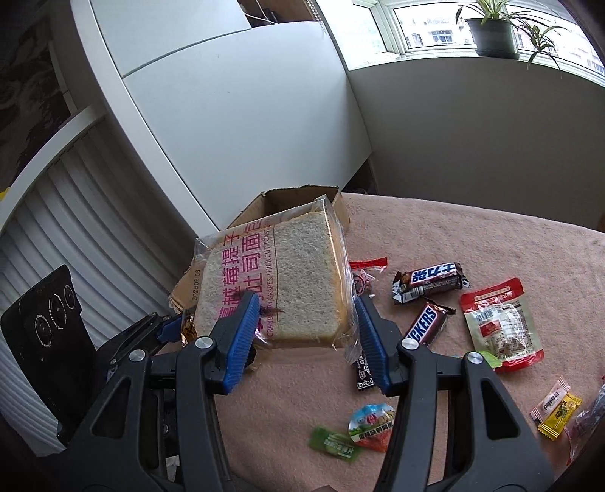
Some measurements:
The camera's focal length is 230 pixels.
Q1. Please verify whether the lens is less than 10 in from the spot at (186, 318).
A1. Yes

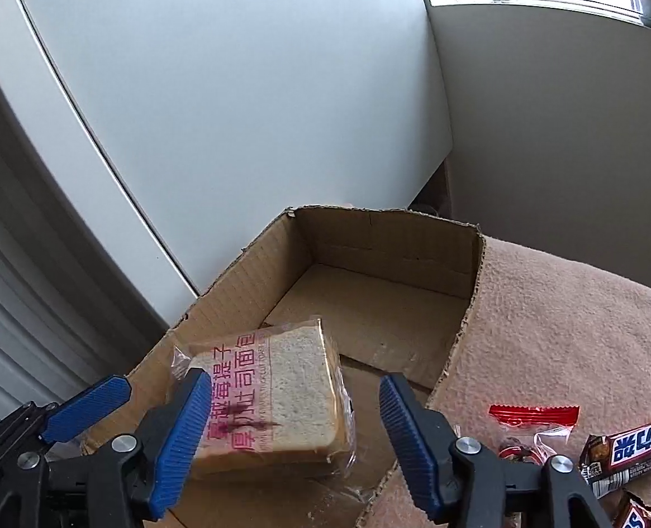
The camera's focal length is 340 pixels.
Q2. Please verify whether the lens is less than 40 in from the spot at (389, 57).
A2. Yes

